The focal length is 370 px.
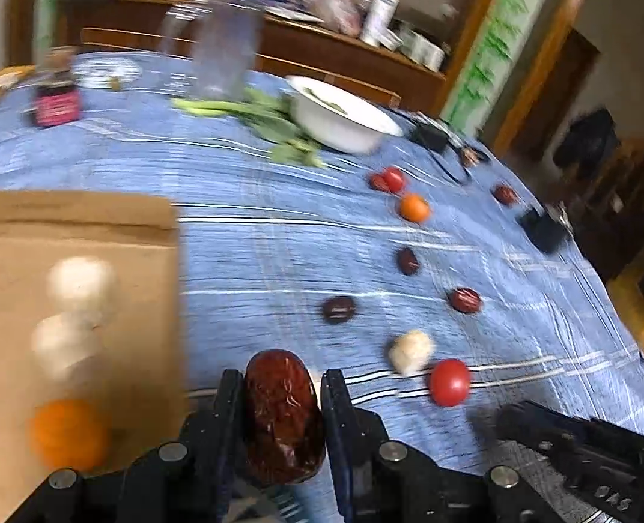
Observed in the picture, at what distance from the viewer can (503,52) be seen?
97.9 centimetres

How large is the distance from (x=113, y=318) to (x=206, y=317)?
0.187 ft

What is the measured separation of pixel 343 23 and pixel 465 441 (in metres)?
0.99

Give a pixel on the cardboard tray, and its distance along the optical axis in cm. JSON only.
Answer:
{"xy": [45, 211], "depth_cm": 19.2}

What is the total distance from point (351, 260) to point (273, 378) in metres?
0.20

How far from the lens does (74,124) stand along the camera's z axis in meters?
0.30

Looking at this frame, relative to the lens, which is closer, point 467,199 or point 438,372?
point 438,372

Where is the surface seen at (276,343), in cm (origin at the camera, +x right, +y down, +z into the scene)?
(-2.8, 5.0, 21.9)

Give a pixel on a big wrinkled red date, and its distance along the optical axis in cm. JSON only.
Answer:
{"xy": [282, 421], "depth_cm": 9.9}

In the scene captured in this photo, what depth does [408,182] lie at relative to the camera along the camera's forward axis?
1.481 feet

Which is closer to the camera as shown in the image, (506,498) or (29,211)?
(506,498)

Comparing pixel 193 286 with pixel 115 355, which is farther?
pixel 193 286

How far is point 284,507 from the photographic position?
0.15 meters

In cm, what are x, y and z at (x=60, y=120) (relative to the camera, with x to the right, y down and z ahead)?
(-27.5, -15.9, 30.3)

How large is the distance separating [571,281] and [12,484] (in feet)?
2.03

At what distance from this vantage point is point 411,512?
2.27 inches

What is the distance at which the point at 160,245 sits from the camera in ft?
0.77

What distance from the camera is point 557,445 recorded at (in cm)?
15.5

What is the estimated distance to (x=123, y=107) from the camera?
37.2 cm
